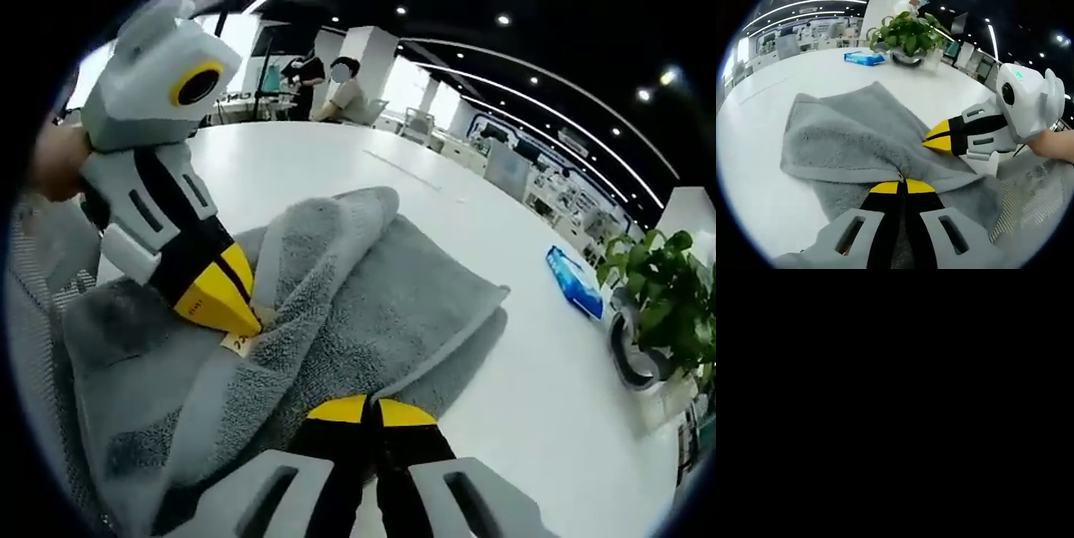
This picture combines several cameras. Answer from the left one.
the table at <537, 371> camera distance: 16.4 cm
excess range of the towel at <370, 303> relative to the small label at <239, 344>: 4.7 cm
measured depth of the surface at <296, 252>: 14.6 cm
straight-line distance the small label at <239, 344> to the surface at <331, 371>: 5.0 cm
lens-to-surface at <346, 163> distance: 41.0 cm
